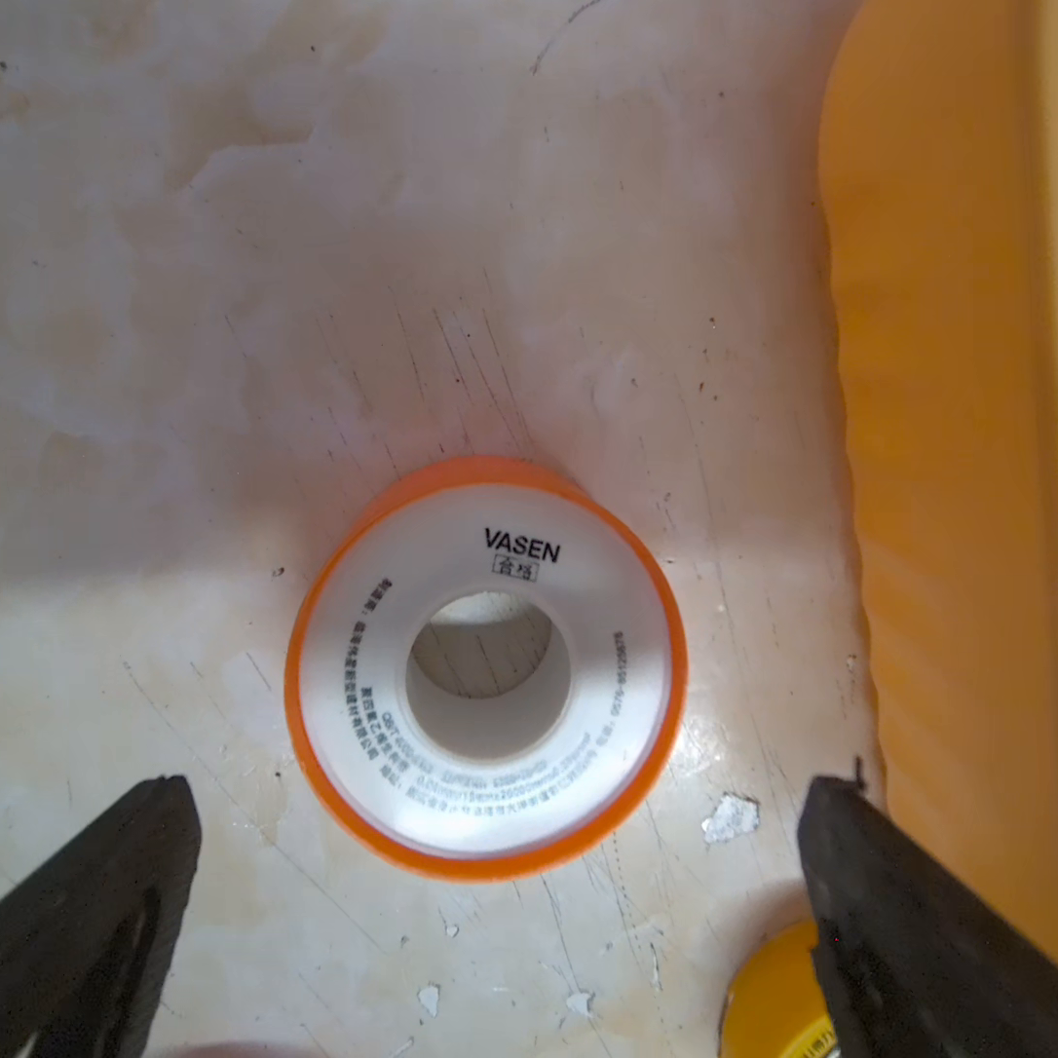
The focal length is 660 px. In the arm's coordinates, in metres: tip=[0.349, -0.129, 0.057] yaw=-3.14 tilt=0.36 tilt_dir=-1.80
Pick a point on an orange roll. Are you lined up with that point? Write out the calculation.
Orange roll: pixel (484, 667)
Where the gripper would land: (464, 681)
Offset right in the picture ≈ 0.004 m
Offset up in the picture ≈ 0.002 m
Picture right, in the arm's axes = (cos(yaw), sin(yaw)) = (cos(-3.14), sin(-3.14)) = (-1.000, -0.002)
Picture up, in the arm's axes = (-sin(yaw), cos(yaw)) = (0.002, -1.000)
Move = offset right × picture right + offset up × picture up = 0.004 × (-1.000, -0.002) + 0.002 × (0.002, -1.000) = (-0.004, -0.002) m
New position = tip + move = (0.349, -0.129) + (-0.004, -0.002) = (0.345, -0.131) m
Length of the move = √((-0.004)² + (-0.002)²) = 0.004 m
Lined up (within 0.02 m)? 0.004 < 0.02, so yes
